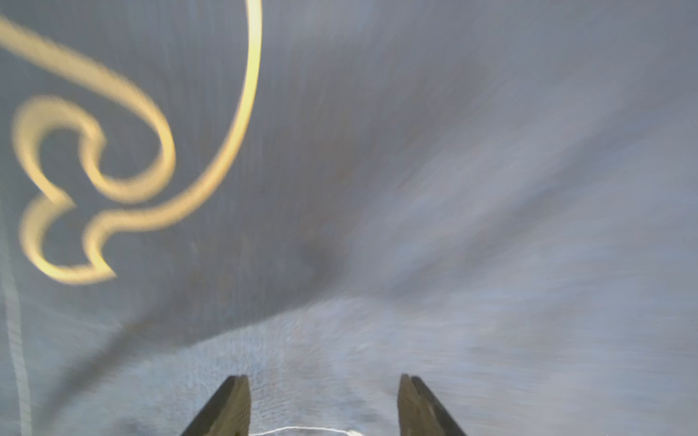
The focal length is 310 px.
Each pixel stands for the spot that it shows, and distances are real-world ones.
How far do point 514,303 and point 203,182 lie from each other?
0.137m

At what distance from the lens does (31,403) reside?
0.441ft

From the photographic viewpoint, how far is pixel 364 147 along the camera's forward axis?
4.82 inches

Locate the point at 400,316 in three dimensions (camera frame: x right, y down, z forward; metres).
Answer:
(0.022, 0.039, 0.139)

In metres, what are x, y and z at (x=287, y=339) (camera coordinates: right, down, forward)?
(-0.027, 0.049, 0.137)

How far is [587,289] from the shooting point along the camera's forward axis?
5.48 inches

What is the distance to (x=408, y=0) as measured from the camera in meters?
0.112

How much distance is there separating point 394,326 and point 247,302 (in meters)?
0.063

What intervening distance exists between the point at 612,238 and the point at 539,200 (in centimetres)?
3.5

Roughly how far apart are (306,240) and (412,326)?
0.189ft

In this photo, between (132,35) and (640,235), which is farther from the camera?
(640,235)

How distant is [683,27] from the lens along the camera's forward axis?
4.78 inches

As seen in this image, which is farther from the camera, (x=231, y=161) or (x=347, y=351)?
(x=347, y=351)

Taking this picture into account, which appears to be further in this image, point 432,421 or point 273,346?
point 273,346

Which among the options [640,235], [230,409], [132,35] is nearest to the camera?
[230,409]

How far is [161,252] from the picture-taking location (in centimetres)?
12.5

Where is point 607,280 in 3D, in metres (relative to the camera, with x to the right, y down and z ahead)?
(0.107, 0.024, 0.139)

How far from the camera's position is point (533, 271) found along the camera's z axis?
13.6 centimetres

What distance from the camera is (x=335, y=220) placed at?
12.8 cm

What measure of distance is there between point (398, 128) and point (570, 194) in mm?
73

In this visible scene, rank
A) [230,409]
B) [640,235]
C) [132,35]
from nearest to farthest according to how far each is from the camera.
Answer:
[230,409], [132,35], [640,235]

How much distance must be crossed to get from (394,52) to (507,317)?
0.113 metres

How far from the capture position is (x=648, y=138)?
0.417 ft
